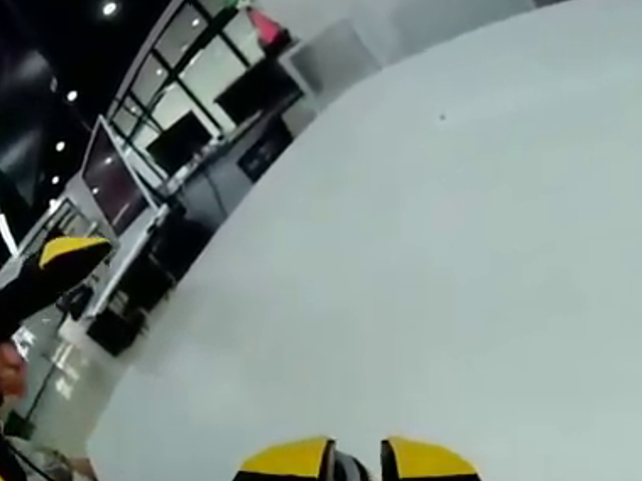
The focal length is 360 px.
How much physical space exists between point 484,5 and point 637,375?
46.09 inches

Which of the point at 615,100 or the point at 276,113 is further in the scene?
the point at 276,113

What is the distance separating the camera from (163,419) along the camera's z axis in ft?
1.079

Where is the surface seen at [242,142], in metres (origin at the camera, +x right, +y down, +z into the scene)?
(-0.499, -0.615, 2.151)

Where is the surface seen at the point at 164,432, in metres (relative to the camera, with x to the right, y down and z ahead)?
(-0.169, 0.196, 0.309)

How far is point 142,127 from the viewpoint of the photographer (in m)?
4.305

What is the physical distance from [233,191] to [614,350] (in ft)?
7.277

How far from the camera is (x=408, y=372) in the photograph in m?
0.195

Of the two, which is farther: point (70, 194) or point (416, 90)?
point (70, 194)

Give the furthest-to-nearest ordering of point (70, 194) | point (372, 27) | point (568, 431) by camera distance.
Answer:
1. point (70, 194)
2. point (372, 27)
3. point (568, 431)

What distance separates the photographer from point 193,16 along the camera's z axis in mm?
3047

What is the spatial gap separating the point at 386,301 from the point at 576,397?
154 mm

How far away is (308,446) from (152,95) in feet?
15.949

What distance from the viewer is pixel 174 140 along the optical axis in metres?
2.630

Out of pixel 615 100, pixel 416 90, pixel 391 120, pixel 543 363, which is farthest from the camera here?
pixel 416 90

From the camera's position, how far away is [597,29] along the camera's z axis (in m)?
0.375

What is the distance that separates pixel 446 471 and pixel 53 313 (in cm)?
537.3

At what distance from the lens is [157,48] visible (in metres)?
3.428

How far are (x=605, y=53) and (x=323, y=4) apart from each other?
2158mm

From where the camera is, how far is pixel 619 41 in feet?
1.018

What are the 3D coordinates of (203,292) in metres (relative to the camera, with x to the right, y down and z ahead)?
(-0.179, 0.077, 0.518)

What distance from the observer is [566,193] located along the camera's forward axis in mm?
209
